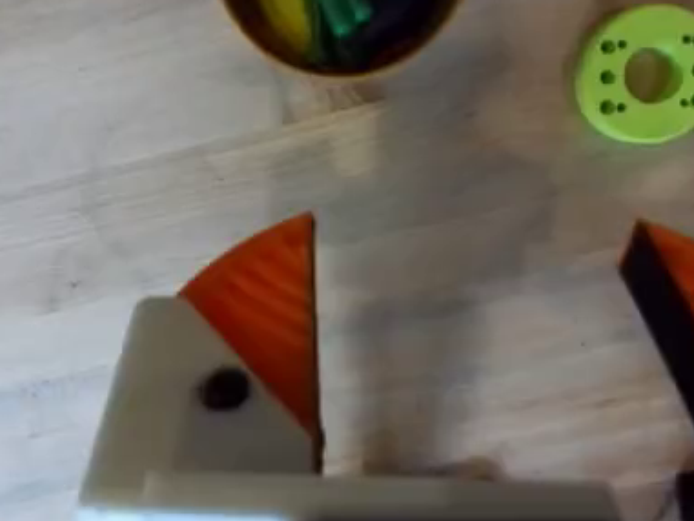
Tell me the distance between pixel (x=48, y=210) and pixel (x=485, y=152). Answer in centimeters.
32.1 centimeters
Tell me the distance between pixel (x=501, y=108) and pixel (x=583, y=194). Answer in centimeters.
8.5 centimeters
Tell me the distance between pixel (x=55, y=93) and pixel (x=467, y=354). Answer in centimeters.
35.6 centimeters
